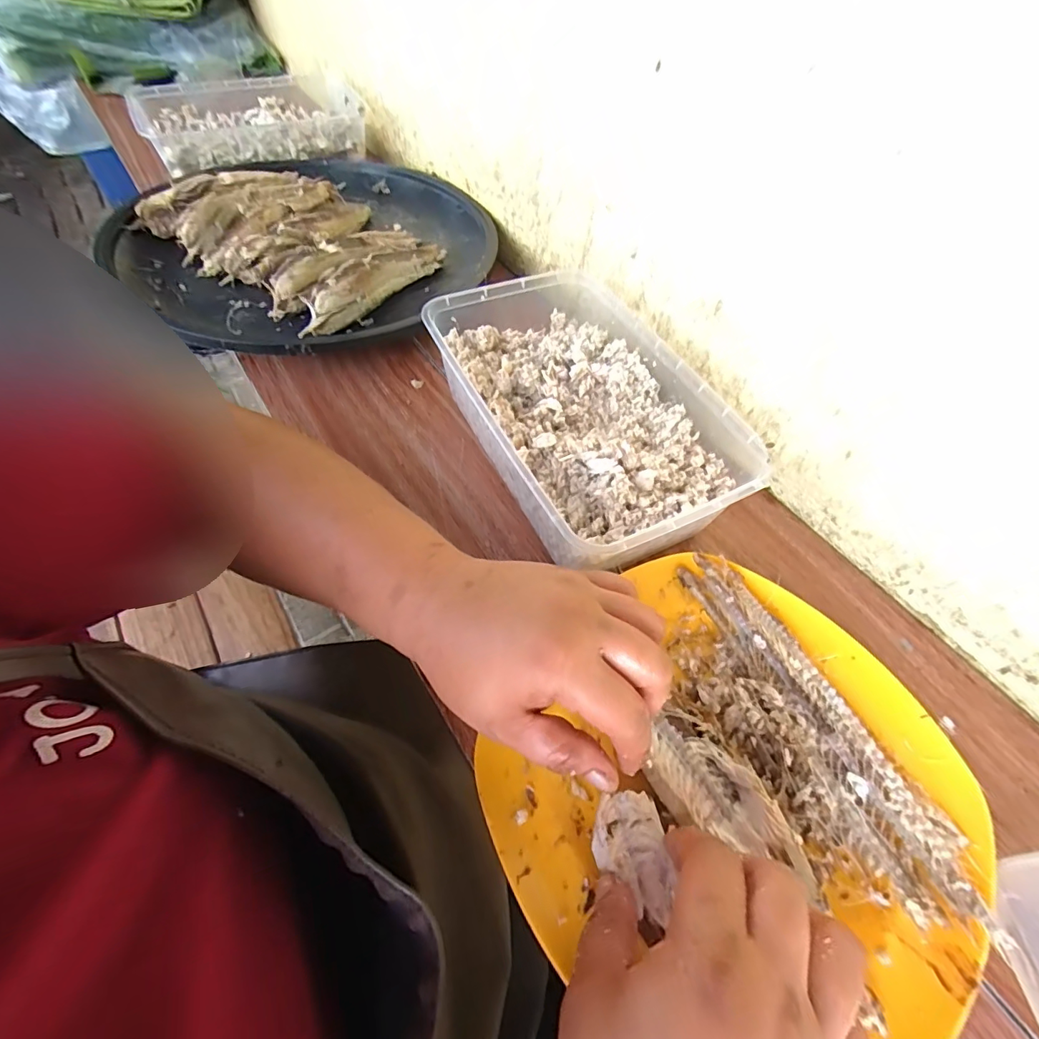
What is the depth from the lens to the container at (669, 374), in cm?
37.7
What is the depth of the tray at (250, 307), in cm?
51.8
